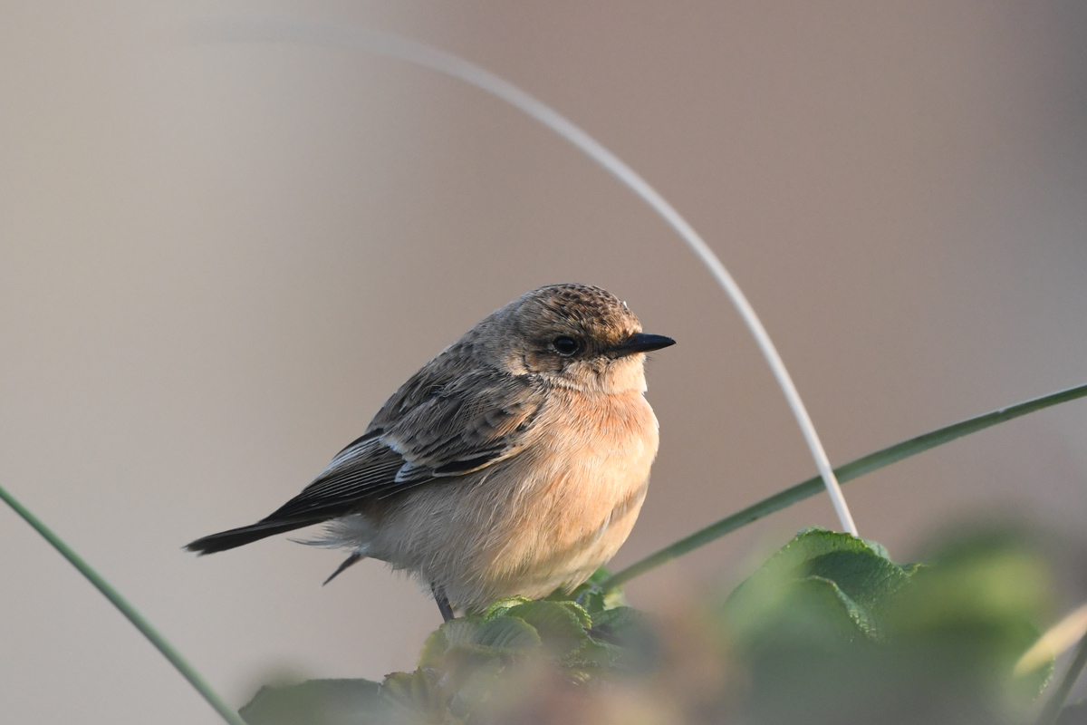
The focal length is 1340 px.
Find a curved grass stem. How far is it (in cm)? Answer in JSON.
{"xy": [574, 138], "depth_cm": 24.5}
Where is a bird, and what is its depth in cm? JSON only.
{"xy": [495, 458], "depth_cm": 30.8}
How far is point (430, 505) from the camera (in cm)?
30.9
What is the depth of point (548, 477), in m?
0.299
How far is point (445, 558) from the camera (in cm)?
30.0
